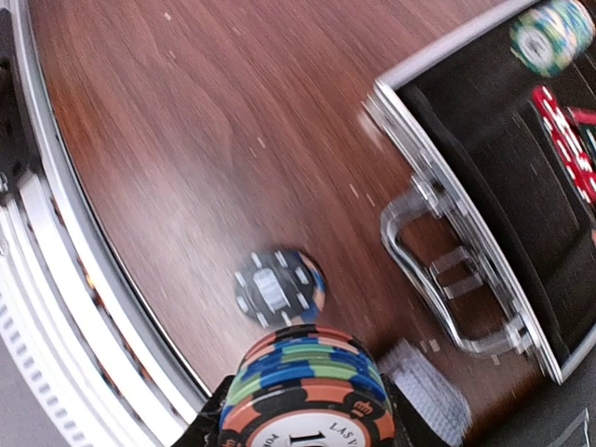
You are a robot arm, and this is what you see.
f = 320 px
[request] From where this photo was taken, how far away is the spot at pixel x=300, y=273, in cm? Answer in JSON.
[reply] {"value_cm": 15}
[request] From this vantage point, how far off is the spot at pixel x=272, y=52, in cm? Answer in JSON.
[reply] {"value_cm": 17}
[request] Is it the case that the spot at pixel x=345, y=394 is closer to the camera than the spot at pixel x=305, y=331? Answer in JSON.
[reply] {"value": true}
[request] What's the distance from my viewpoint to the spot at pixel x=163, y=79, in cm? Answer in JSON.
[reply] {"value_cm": 17}
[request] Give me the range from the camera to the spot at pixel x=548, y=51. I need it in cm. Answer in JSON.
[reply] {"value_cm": 14}
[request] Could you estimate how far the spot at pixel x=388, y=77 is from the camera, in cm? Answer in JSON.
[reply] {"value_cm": 13}
